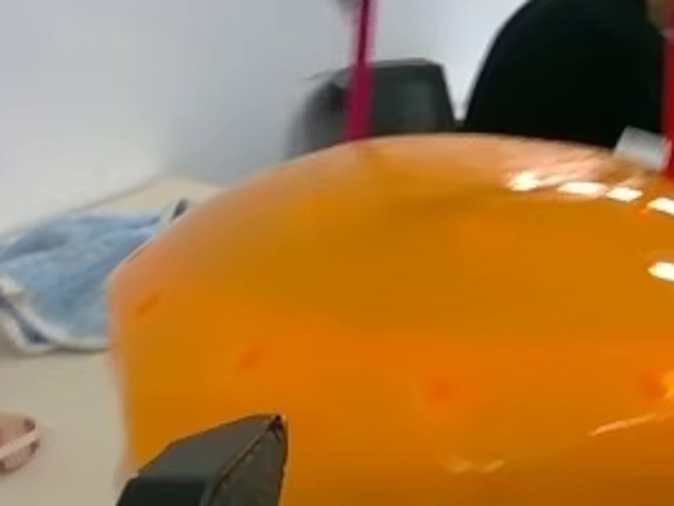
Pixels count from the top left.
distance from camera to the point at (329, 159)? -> The estimated depth of the point at (329, 159) from the camera is 188 mm.
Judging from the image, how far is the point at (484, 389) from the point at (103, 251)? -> In the real scene, the point at (484, 389) and the point at (103, 251) are separated by 615 mm, point to point.
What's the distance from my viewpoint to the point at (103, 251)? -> The photo places the point at (103, 251) at a depth of 717 mm.
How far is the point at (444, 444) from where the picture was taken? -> The depth of the point at (444, 444) is 128 mm.
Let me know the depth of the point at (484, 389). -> The estimated depth of the point at (484, 389) from the camera is 130 mm.
